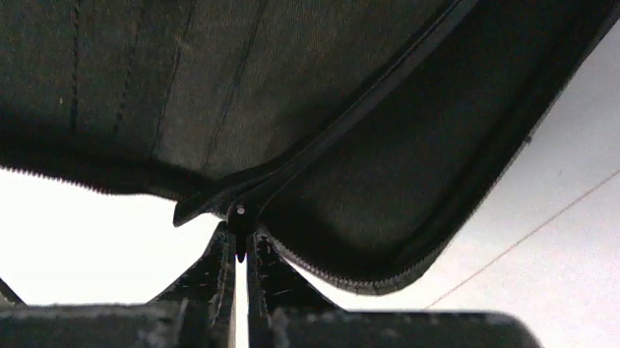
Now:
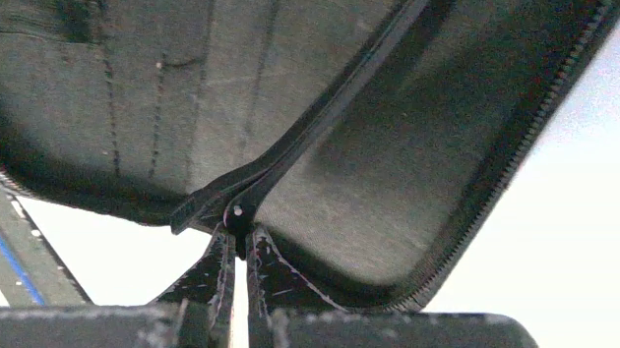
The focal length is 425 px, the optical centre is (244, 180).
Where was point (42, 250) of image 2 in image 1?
out of view
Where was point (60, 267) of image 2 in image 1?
out of view
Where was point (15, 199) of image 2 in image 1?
out of view
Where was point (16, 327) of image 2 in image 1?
on the gripper
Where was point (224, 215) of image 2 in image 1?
moved
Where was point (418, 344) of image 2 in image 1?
on the gripper
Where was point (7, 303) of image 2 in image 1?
out of view
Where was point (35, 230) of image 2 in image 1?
out of view
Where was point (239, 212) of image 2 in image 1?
moved
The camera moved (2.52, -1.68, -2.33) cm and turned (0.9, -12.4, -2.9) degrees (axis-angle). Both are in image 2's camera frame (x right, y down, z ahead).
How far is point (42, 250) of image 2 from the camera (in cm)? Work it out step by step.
In image 1: out of view, so can't triangulate
Estimated depth ≈ 31.6 cm
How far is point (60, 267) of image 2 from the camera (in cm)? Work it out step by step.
In image 1: out of view, so can't triangulate
Estimated depth ≈ 30.8 cm
